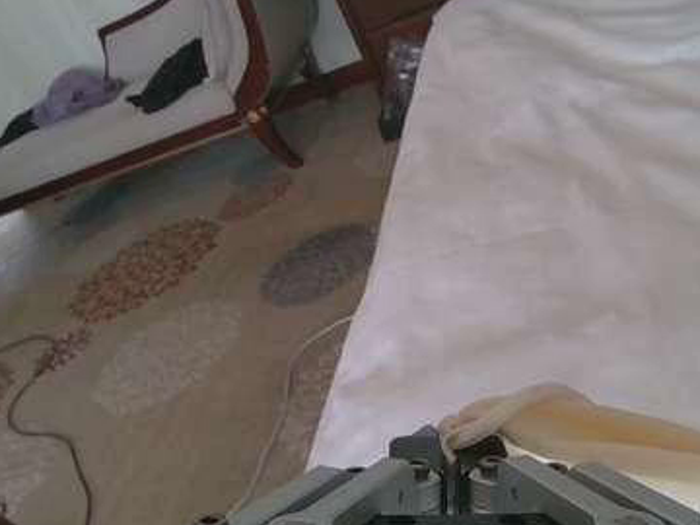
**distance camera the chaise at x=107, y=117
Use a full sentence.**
In this image, the depth of the chaise at x=107, y=117 is roughly 10.1 feet.

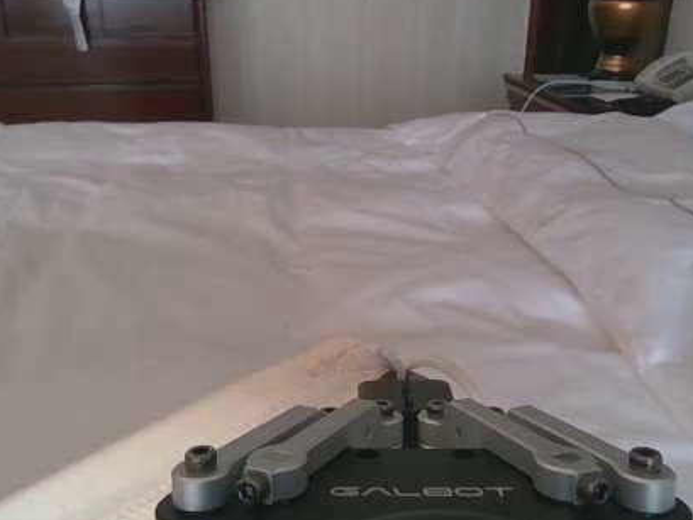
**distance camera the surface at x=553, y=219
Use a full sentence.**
In this image, the depth of the surface at x=553, y=219 is roughly 2.5 feet.

